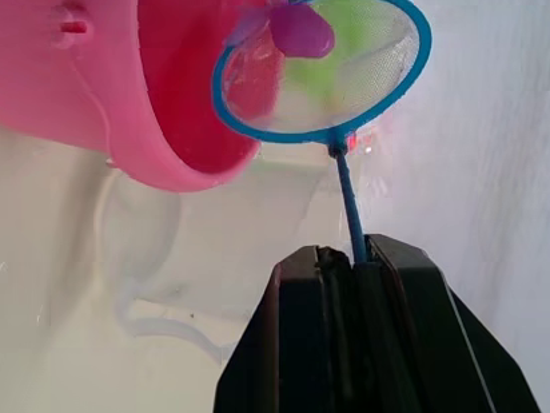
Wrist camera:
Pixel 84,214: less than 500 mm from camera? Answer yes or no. yes
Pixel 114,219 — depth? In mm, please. The camera is 272 mm from pixel 114,219.
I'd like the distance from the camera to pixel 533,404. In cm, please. 6.0 cm, roughly.
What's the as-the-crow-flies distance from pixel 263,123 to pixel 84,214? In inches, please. Roughly 4.9 in.
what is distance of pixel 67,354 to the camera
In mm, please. Maybe 267 mm.
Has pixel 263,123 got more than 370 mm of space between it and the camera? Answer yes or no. no
